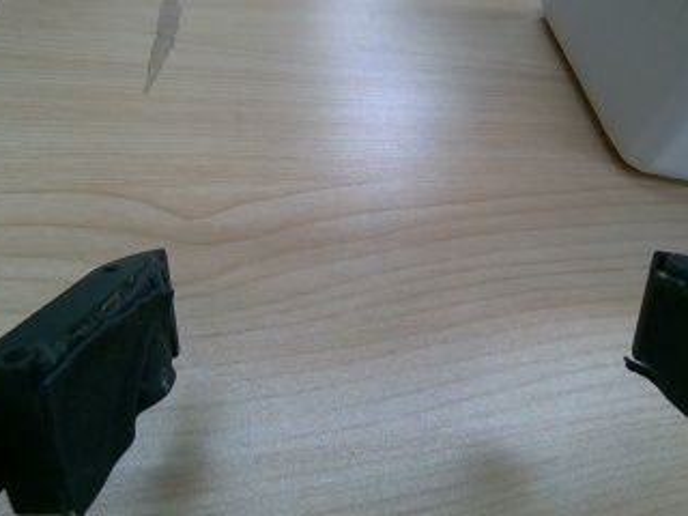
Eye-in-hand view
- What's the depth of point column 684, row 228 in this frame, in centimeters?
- Roughly 17.0 centimeters
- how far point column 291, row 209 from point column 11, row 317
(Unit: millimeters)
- Roughly 80 millimeters
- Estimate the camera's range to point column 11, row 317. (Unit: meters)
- Roughly 0.118 meters
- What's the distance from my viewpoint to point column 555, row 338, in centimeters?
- Roughly 13.3 centimeters
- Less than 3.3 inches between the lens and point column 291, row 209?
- No
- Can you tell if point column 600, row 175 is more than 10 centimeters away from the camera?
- Yes
